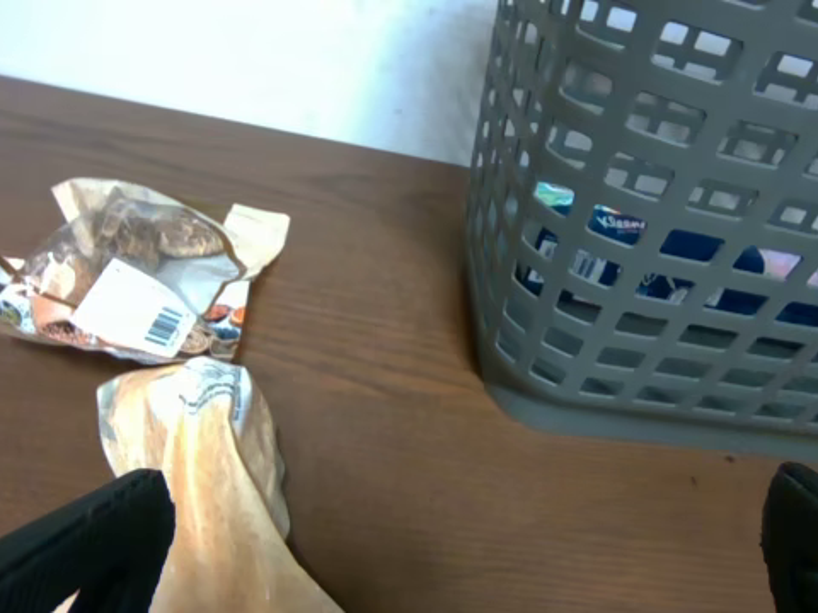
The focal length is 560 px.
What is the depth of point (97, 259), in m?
0.28
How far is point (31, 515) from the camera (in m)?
0.22
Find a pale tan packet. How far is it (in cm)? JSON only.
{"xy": [184, 414], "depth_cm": 21.6}
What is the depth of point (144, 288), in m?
0.28
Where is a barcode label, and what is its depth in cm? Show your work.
Pixel: (132, 312)
Opposite edges: (92, 289), (185, 340)
Span in pixels = sqrt((185 - 92)^2 + (340 - 289)^2) = 106 px
Physical span: about 4.9 cm
Distance = focal length * physical span / span in pixels = 560 * 4.9 / 106 = 25.9 cm
